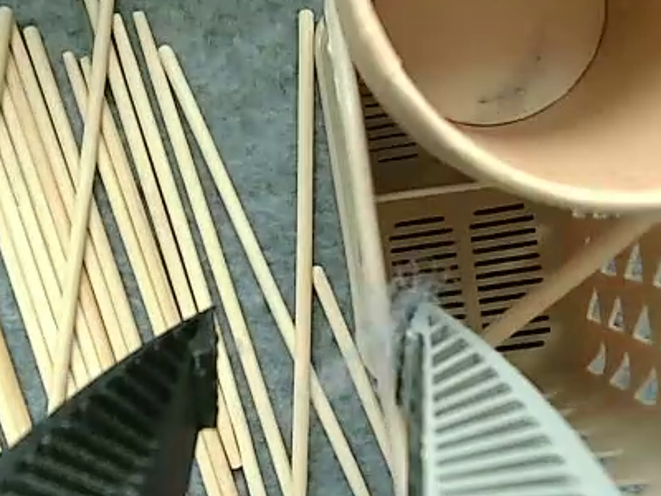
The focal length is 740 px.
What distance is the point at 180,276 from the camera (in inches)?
10.53

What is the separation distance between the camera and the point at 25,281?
0.268 metres

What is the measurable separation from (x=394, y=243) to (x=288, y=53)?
3.11 inches

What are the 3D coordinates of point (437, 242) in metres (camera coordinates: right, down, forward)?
(0.037, -0.002, 0.267)

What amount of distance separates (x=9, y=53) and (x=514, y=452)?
0.238 meters

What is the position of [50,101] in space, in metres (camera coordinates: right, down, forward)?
(-0.102, -0.053, 0.263)

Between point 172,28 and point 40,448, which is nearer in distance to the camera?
point 40,448

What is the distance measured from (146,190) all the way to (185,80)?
4.3cm

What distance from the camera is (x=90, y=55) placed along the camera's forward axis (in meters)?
0.266

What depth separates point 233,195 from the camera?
26.6 centimetres

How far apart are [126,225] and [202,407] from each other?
152 millimetres

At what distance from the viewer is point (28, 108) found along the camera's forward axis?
0.263 metres

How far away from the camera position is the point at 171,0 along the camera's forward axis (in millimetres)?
268

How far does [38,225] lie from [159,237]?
4.5 centimetres

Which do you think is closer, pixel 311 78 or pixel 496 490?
pixel 496 490

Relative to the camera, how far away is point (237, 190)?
271 mm

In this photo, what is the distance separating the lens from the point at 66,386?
0.268 metres

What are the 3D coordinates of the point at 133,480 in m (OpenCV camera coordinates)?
(-0.025, 0.029, 0.093)

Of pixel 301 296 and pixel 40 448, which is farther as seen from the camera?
pixel 301 296

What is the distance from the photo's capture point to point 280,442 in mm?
276

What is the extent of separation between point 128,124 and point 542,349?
16.3 centimetres
